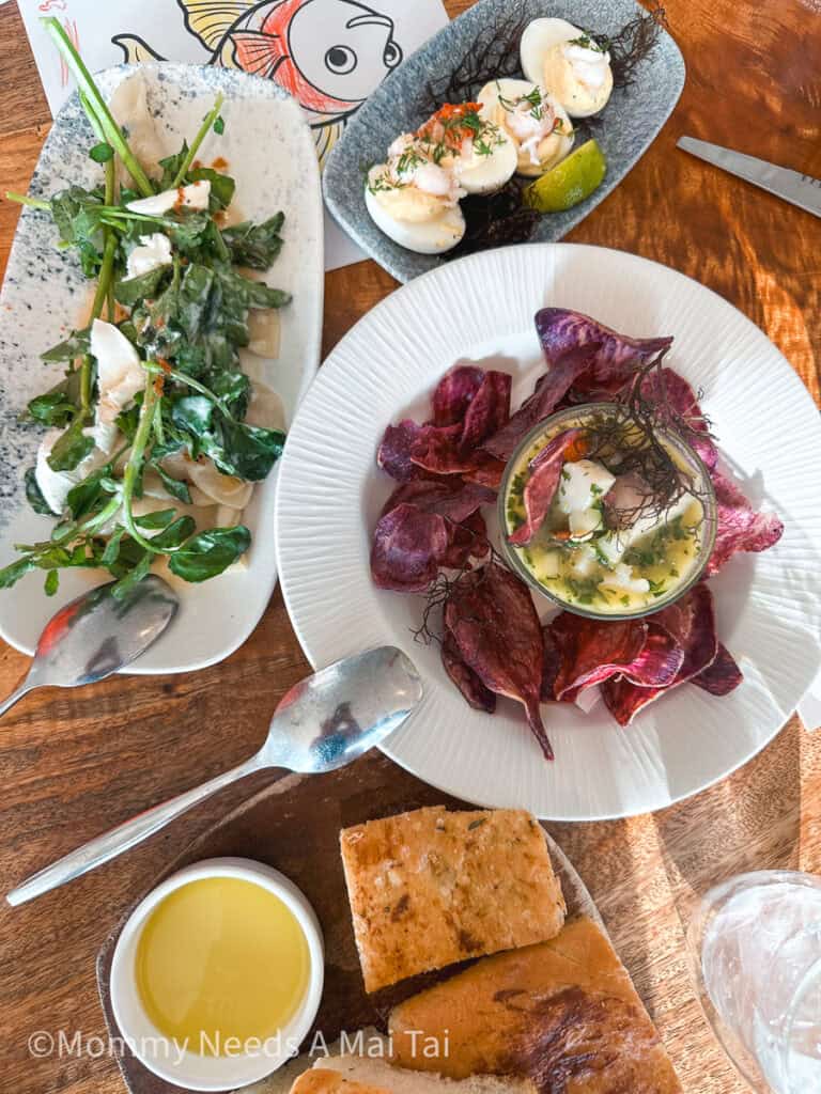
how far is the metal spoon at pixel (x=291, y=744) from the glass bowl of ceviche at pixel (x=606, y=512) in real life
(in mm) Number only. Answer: 170
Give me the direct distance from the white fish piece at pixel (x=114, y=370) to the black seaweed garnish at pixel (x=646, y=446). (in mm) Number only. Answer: 235
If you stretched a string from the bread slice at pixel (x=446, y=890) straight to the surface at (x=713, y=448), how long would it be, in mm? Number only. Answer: 226
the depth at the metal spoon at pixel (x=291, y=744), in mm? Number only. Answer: 442
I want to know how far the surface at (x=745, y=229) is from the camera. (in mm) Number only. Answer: 504
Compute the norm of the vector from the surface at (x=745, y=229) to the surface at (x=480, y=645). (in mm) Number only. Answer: 253
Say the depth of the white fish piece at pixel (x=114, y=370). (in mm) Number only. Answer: 443
